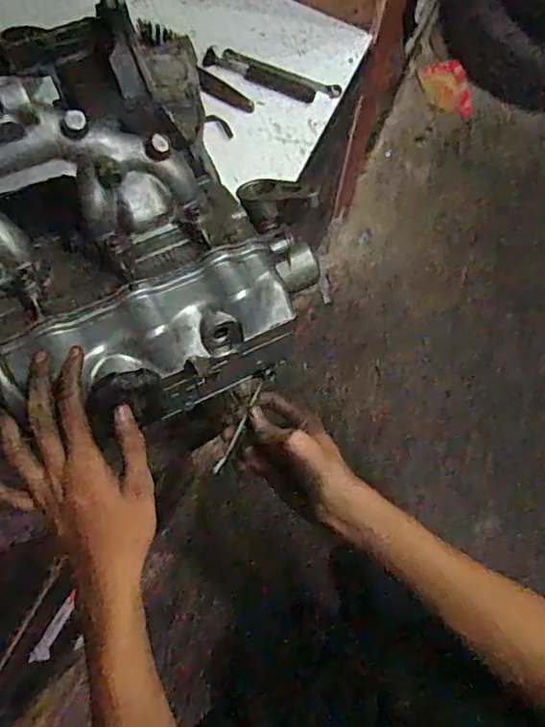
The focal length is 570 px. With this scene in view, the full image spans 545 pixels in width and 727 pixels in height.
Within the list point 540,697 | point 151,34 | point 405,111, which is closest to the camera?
point 540,697

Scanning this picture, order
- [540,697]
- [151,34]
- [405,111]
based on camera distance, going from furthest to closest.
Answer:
[405,111], [151,34], [540,697]

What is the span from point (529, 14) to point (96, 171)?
146.3cm

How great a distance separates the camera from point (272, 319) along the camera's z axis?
1.535 feet

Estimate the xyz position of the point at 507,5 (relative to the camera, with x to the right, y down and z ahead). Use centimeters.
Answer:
(60.2, -91.9, 145.5)

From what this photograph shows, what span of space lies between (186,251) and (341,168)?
81.6cm

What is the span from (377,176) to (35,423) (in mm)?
1412

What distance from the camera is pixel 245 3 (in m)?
0.88

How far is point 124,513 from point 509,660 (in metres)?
0.30

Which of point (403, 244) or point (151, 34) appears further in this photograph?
point (403, 244)

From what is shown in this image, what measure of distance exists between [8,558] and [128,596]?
37.1 cm

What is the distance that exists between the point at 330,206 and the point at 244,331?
101.1cm

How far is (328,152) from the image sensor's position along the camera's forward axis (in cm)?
114.9

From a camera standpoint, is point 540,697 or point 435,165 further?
point 435,165

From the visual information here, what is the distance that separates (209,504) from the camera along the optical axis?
0.49 m

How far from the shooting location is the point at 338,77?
0.85 meters

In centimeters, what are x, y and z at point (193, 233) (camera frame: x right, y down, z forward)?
(-6.5, -10.7, 46.9)

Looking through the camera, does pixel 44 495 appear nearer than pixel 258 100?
Yes

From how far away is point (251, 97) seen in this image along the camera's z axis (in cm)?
82.7

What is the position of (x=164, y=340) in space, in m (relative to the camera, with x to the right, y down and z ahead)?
(-0.083, -0.018, 0.437)

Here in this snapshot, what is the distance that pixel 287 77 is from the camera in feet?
2.75

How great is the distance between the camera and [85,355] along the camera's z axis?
41.1 centimetres

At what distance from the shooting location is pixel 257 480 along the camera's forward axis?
50.7 centimetres
